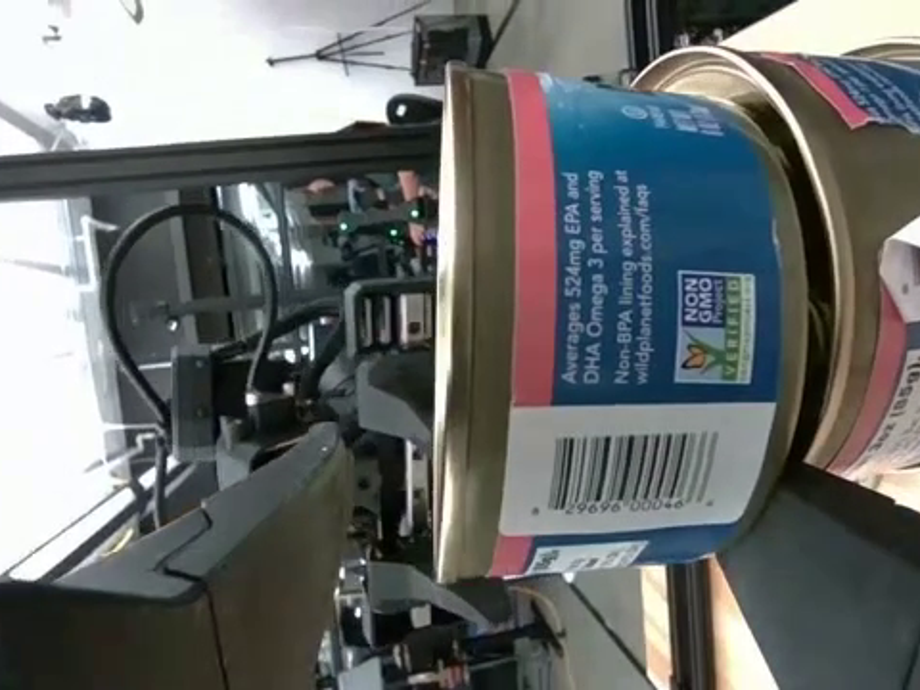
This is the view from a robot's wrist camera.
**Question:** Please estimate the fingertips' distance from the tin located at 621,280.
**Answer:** 0.05 metres in a straight line.

